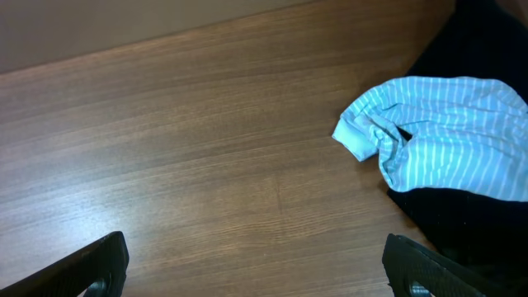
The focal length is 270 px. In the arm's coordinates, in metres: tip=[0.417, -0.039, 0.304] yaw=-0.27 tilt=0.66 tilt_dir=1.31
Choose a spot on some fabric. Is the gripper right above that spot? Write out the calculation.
Fabric: pixel (463, 115)
Spot straight below the gripper: (263, 220)
Error right in the image ≈ 0.253 m
Error up in the image ≈ 0.131 m
Image right, in the arm's axes = (cos(yaw), sin(yaw)) = (cos(-0.27), sin(-0.27)) = (0.964, -0.267)
Image up, in the arm's axes = (-sin(yaw), cos(yaw)) = (0.267, 0.964)
Move = error right × image right + error up × image up = 0.253 × (0.964, -0.267) + 0.131 × (0.267, 0.964) = (0.279, 0.059) m
New position = tip + move = (0.417, -0.039) + (0.279, 0.059) = (0.696, 0.020) m
Length of the move = √(0.279² + 0.059²) = 0.285 m
Lined up (within 0.02 m)? 0.285 ≥ 0.02, so no
